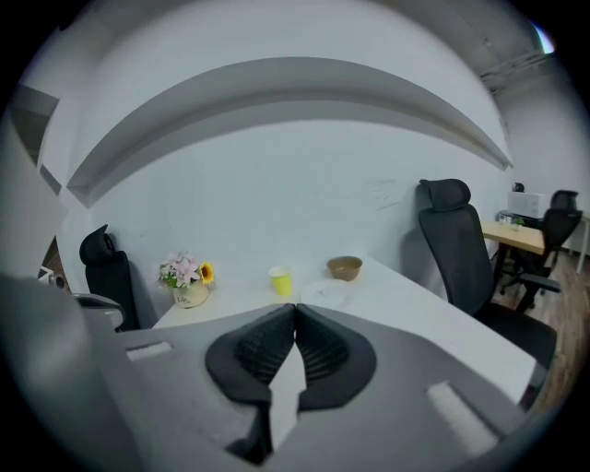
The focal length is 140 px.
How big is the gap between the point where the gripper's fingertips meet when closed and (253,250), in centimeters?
41.4

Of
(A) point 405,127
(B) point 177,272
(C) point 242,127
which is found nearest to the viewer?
(B) point 177,272

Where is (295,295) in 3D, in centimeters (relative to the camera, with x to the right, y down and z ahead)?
(-0.2, 18.4, 39.7)

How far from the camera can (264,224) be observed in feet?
1.58

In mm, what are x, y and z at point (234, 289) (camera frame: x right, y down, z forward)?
(-231, 209, 478)

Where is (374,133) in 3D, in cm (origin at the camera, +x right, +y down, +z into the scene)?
(33.1, -42.7, 46.3)

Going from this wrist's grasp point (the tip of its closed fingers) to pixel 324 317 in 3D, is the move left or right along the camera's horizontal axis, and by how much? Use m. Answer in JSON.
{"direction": "right", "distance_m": 0.026}

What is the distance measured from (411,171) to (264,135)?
0.66m

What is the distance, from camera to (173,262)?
0.36 meters

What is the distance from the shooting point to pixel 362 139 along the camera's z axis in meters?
0.46

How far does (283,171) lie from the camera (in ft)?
1.49

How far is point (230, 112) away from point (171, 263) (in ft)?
1.88

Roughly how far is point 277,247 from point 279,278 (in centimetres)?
14.2

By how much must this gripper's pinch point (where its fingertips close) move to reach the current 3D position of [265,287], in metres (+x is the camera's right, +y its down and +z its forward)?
(-0.104, 0.135, 0.365)

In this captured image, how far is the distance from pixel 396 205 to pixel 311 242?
16.52 inches

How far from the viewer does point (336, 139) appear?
17.86 inches

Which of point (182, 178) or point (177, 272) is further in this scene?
point (182, 178)

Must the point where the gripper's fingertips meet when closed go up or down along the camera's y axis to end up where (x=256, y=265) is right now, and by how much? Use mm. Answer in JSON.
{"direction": "down", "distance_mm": 62}

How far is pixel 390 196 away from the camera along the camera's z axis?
20.33 inches

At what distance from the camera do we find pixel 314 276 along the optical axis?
0.49 metres

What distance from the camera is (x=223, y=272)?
49.5cm

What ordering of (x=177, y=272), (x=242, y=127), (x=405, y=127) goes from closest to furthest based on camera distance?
(x=177, y=272), (x=242, y=127), (x=405, y=127)

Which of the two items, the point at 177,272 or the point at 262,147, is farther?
the point at 262,147

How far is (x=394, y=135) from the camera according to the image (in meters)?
0.47

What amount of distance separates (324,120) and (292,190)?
0.31 m

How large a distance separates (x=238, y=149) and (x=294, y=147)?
19.9cm
